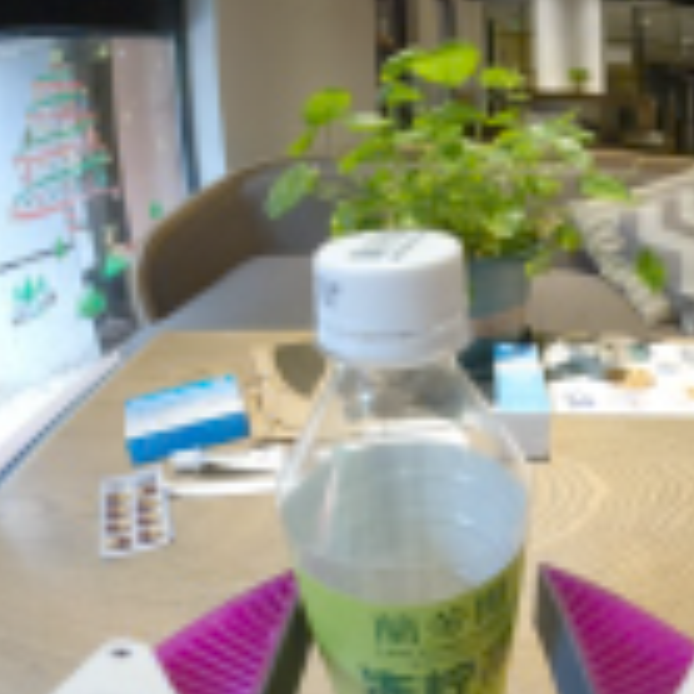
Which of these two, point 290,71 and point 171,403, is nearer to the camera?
point 171,403

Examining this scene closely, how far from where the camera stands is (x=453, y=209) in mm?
417

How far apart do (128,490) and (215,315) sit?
884 millimetres

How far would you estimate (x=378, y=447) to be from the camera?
10.1 centimetres

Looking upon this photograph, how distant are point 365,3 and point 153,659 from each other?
11.861 feet

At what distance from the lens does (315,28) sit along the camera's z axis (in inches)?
91.32

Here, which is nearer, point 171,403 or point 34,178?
point 171,403

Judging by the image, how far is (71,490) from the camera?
0.39m

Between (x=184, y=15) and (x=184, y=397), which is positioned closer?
(x=184, y=397)

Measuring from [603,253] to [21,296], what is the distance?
1.39m

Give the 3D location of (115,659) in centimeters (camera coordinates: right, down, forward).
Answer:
(-5.0, 6.2, 9.0)

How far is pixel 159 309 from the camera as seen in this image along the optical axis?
1288 millimetres

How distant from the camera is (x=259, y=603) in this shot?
0.403ft

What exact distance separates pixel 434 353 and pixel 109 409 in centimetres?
49.3

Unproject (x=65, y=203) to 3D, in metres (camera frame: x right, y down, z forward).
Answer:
(-0.727, -0.363, 1.220)

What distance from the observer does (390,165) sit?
1.438 ft

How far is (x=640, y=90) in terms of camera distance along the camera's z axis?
4.78m

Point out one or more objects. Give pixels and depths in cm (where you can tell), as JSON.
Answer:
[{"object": "small card", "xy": [140, 522], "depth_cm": 35.7}, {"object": "wooden table", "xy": [71, 547], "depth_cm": 33.4}, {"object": "leafy green plant", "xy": [465, 146], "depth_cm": 42.3}, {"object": "clear plastic water bottle", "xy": [409, 547]}]
